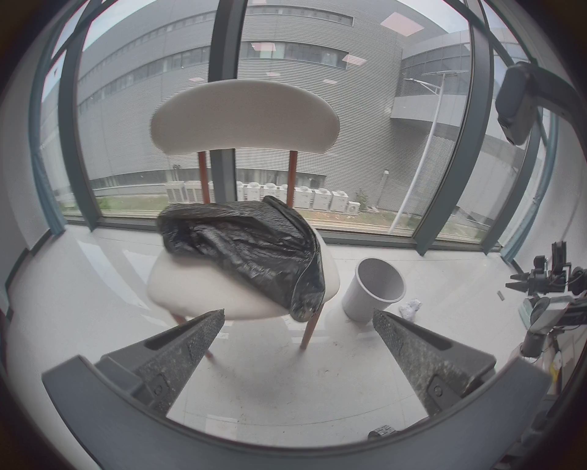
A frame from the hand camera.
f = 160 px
delta depth the surface at (x=324, y=111) vs the surface at (x=242, y=282)?
(A) 2.9 cm (B) 5.5 cm (C) 1.5 cm (D) 10.5 cm
-> (B) 5.5 cm
which is deeper the surface at (x=412, y=180) or the surface at (x=376, y=358)
(A) the surface at (x=376, y=358) (B) the surface at (x=412, y=180)
-> (B) the surface at (x=412, y=180)
Let me check the distance from the surface at (x=242, y=282) to the surface at (x=324, y=111).
(A) 24.0 cm (B) 42.7 cm
-> (B) 42.7 cm
I wonder if the surface at (x=418, y=266) is further away from the camera than the surface at (x=290, y=348).
(A) Yes (B) No
-> (A) Yes
Give the depth of the surface at (x=360, y=164) relative to the camera.
(A) 552.5 cm (B) 82.4 cm (C) 155.4 cm (D) 293.0 cm
-> (B) 82.4 cm
